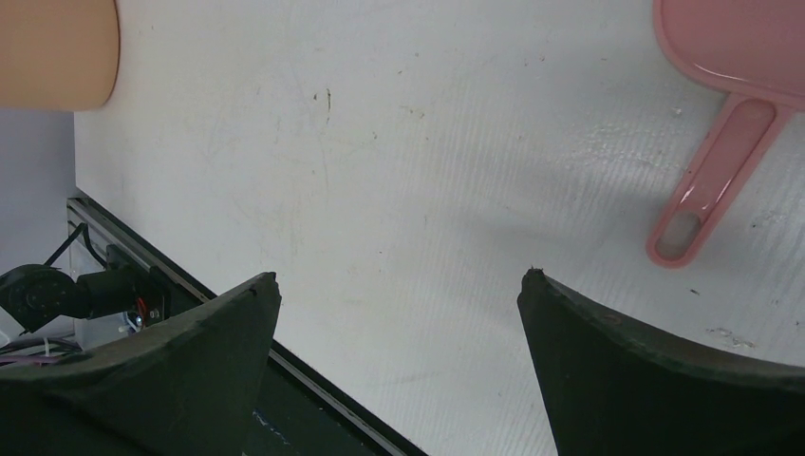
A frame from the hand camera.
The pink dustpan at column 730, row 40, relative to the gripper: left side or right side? Right, judging by the image.
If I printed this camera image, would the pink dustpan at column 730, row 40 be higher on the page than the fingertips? Yes.
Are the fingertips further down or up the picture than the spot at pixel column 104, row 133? The fingertips are further down in the picture.
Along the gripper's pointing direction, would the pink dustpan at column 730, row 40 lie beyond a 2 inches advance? yes
